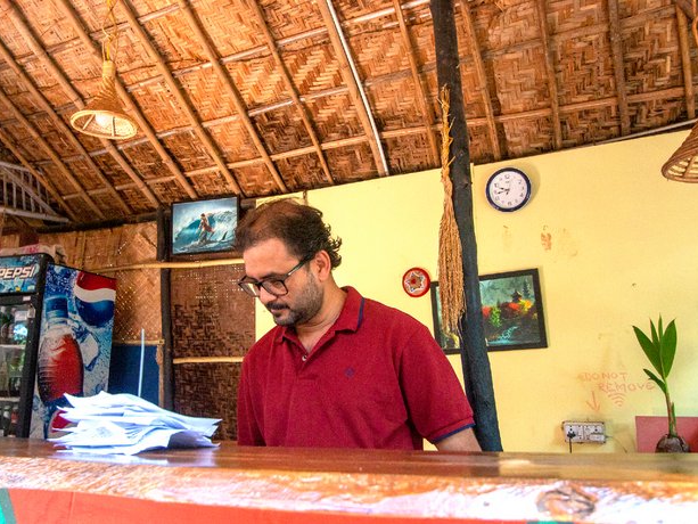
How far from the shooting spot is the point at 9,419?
16.7ft

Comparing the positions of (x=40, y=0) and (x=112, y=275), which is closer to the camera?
(x=40, y=0)

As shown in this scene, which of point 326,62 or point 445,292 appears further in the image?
point 326,62

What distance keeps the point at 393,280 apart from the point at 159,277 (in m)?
2.31

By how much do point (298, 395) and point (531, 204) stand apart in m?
2.99

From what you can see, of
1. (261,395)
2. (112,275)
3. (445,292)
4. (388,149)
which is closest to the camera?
(261,395)

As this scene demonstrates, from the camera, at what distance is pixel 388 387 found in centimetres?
181

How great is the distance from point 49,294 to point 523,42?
4.23 m

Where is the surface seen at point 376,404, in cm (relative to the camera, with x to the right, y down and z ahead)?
(8, 42, 180)

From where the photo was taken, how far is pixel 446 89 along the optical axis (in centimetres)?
326

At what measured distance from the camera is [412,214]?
4737 mm

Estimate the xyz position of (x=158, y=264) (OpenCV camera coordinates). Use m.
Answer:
(-1.77, 0.03, 5.61)

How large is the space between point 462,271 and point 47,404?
392 centimetres

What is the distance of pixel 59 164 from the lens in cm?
566

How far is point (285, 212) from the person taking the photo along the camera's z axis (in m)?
1.98

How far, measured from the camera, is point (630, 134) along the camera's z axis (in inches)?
168

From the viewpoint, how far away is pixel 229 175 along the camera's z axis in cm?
528

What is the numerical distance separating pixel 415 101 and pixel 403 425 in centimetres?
316

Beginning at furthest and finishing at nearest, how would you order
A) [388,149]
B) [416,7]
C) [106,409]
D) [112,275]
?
1. [112,275]
2. [388,149]
3. [416,7]
4. [106,409]

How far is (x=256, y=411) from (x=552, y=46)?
3215mm

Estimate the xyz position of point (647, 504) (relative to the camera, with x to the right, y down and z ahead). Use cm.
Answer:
(26, 21, 56)

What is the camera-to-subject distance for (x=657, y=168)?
4088 mm

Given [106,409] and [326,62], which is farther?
[326,62]
